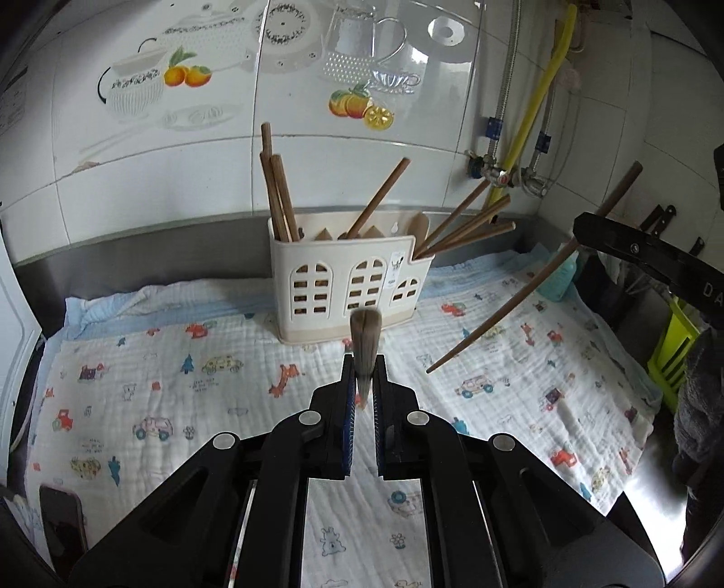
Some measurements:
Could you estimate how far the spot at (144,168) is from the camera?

255 mm

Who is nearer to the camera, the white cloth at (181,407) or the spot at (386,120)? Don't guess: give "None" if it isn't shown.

the white cloth at (181,407)

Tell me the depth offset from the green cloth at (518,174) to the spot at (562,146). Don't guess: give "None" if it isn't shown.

None

